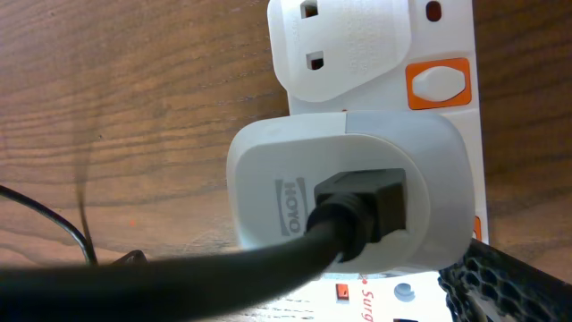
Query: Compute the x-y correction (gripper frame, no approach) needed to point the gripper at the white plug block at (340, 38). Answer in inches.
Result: 0.8 in to the right, 2.7 in up
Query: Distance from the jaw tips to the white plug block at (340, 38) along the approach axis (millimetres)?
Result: 37 mm
